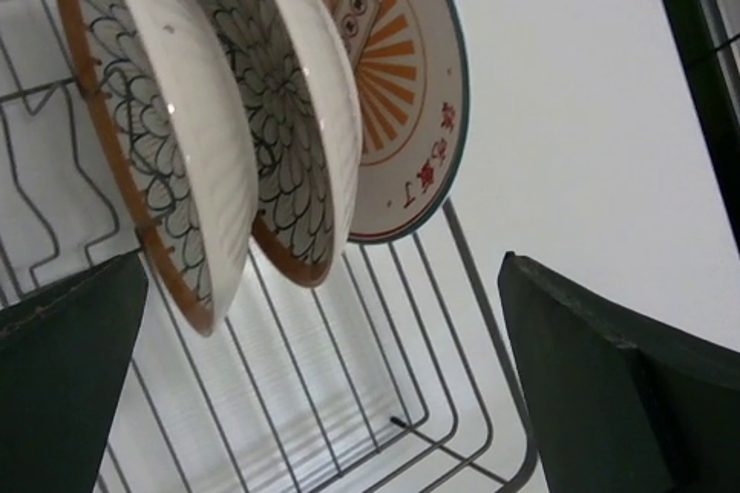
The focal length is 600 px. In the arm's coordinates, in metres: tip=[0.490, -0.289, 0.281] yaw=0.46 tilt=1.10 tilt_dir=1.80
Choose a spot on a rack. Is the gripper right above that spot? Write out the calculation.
Rack: at (348, 418)
Spot straight below the gripper: (236, 280)
Error right in the image ≈ 0.133 m
Error up in the image ≈ -0.089 m
Image right, in the arm's axes = (cos(yaw), sin(yaw)) = (cos(0.46), sin(0.46)) = (0.896, 0.444)
Image up, in the arm's axes = (-sin(yaw), cos(yaw)) = (-0.444, 0.896)
Move = error right × image right + error up × image up = 0.133 × (0.896, 0.444) + (-0.089) × (-0.444, 0.896) = (0.159, -0.021) m
New position = tip + move = (0.490, -0.289) + (0.159, -0.021) = (0.649, -0.310) m
Length of the move = √(0.159² + (-0.021)²) = 0.160 m
Lined up (within 0.02 m)? 0.160 ≥ 0.02, so no
